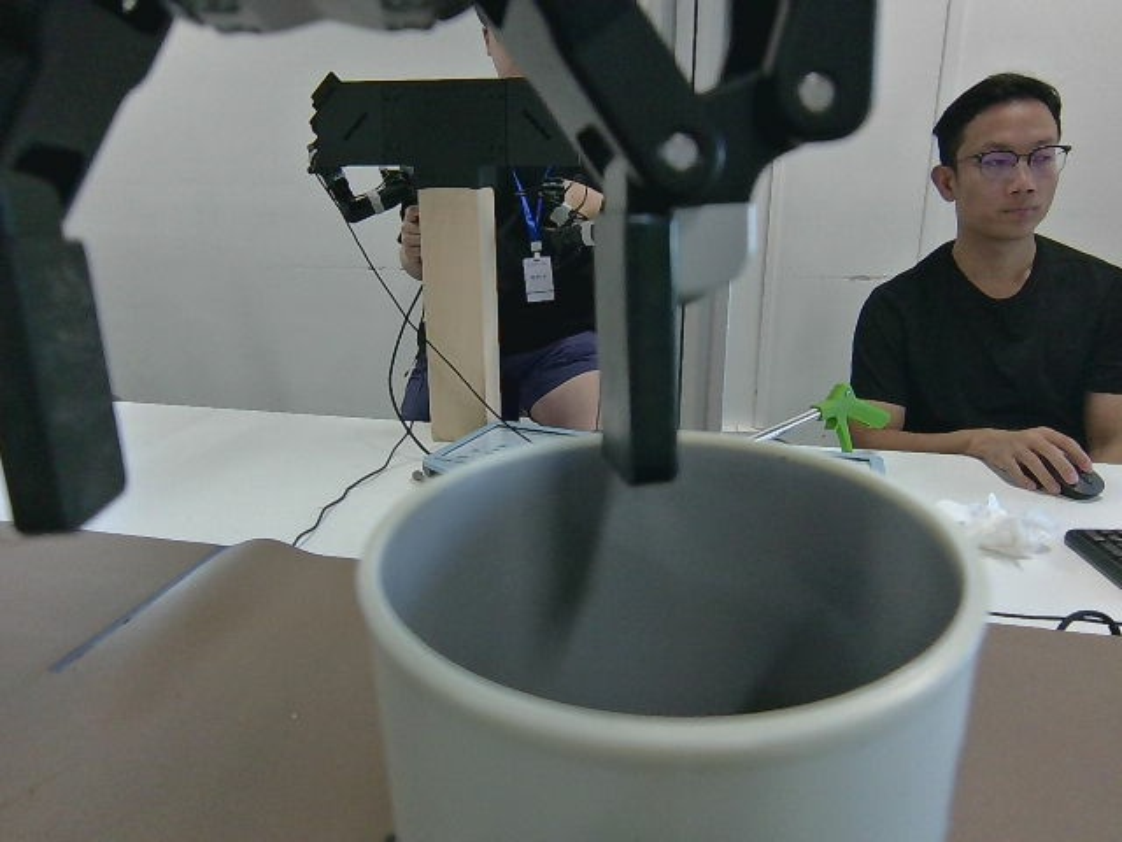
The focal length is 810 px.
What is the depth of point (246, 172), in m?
2.563
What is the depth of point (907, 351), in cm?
140.7
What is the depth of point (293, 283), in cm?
264.8
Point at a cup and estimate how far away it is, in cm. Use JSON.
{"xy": [723, 653], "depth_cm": 14.6}
